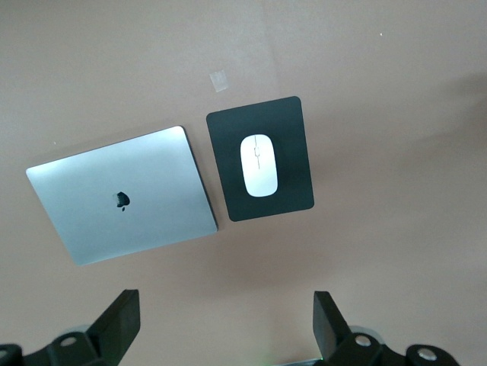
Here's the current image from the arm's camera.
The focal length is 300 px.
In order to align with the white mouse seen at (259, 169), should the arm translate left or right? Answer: The answer is right.
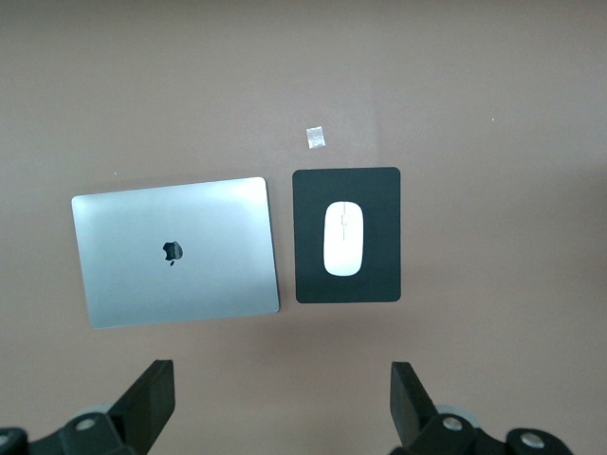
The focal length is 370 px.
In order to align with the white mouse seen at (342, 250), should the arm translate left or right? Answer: The answer is right.
